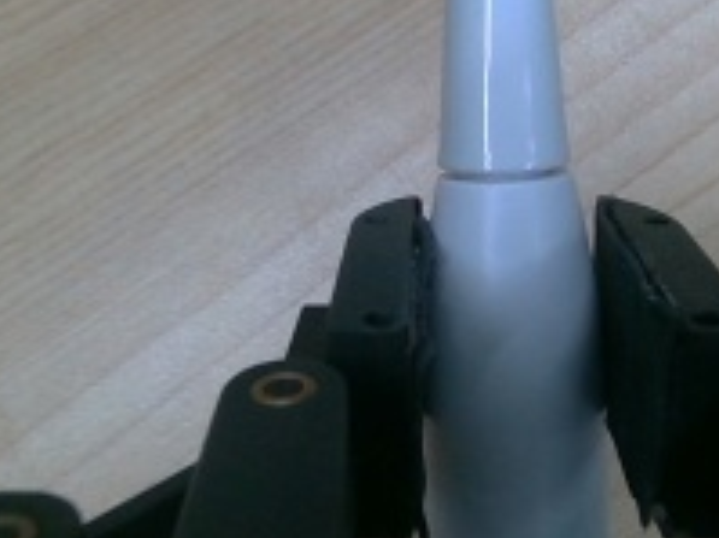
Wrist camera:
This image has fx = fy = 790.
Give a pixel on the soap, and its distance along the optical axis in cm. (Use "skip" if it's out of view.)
skip
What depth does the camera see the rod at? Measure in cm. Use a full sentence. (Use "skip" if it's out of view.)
The scene depth at the rod is 8.5 centimeters.
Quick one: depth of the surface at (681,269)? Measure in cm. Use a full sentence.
The distance from the camera to the surface at (681,269) is 8.1 centimeters.
